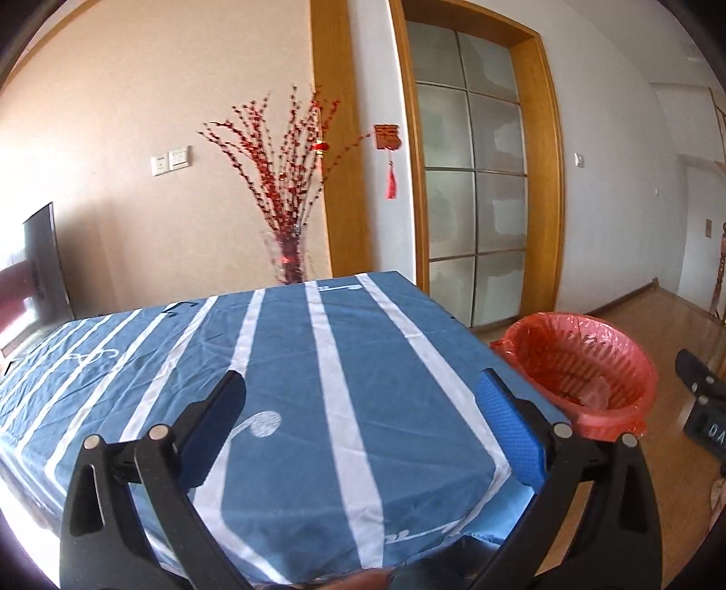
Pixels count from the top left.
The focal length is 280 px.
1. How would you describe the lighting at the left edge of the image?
The left edge is brightly lit, with some areas appearing overexposed.
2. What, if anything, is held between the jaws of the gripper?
The gripper is not holding anything between its open jaws.
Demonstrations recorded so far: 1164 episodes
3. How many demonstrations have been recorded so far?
1164 episodes
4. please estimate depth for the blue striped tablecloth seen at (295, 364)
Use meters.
0.37 m.
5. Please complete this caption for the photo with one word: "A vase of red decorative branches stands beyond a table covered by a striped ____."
Tablecloth
